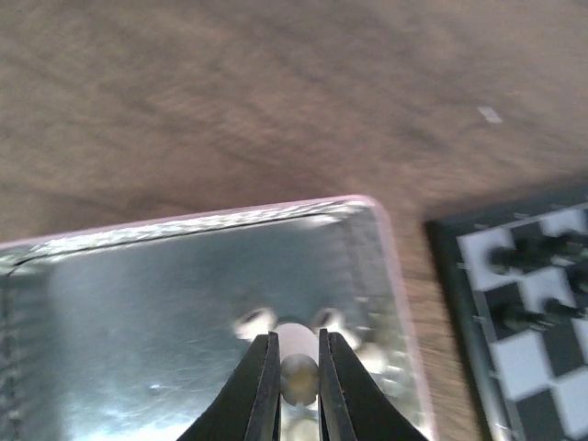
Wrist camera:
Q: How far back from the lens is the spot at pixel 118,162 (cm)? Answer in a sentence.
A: In camera coordinates, the spot at pixel 118,162 has a depth of 18.9 cm.
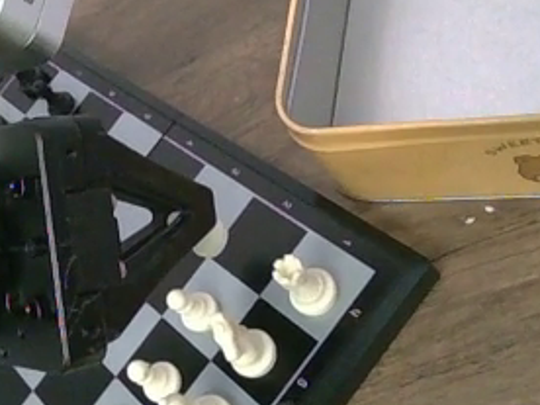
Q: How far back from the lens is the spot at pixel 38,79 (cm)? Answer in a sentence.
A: In camera coordinates, the spot at pixel 38,79 has a depth of 41.3 cm.
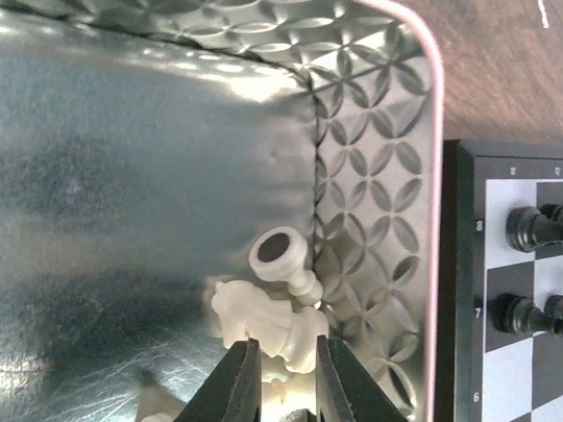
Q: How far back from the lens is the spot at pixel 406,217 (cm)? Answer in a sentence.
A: In camera coordinates, the spot at pixel 406,217 has a depth of 9.3 cm.
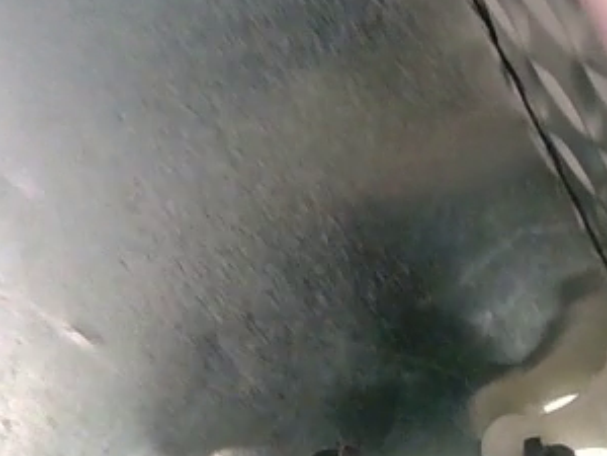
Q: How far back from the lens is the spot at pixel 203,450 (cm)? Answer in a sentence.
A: In camera coordinates, the spot at pixel 203,450 has a depth of 10.6 cm.
